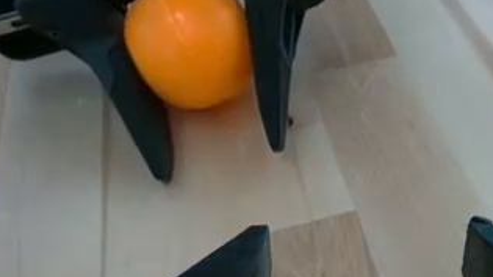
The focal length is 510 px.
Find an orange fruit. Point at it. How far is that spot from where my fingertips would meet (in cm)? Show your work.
Where the fingertips would meet: pixel (363, 246), depth ≈ 11.0 cm
Orange fruit: pixel (183, 27), depth ≈ 17.8 cm
Forward = object depth - fingertip depth = 17.8 - 11.0 = 6.8 cm
Right of the fingertips ≈ -5.7 cm
Down from the fingertips ≈ -6.5 cm
Total distance = sqrt(forward^2 + right^2 + down^2) = sqrt(6.8^2 + (-5.7)^2 + (-6.5)^2) = 11.0 cm
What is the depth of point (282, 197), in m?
0.19
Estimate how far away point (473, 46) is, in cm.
24.1
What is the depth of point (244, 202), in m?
0.19
